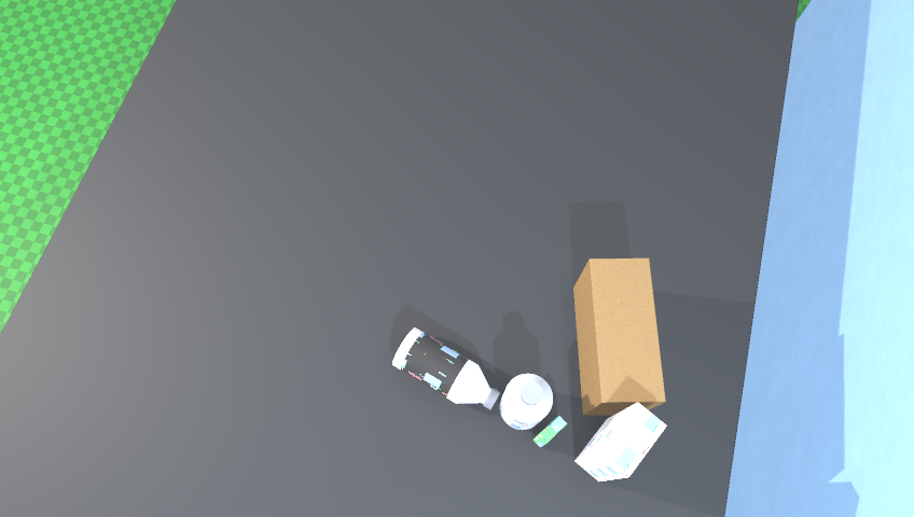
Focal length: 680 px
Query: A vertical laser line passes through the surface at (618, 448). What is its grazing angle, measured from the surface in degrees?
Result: 90
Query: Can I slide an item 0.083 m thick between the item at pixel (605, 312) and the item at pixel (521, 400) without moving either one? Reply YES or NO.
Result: NO
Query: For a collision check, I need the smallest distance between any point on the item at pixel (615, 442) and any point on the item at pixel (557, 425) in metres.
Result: 0.046
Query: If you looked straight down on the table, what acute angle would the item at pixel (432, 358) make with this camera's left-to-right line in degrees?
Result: 31
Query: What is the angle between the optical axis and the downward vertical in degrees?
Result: 20
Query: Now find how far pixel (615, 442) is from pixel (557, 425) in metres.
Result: 0.118
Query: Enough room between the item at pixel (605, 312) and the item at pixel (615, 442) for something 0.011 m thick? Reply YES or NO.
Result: NO
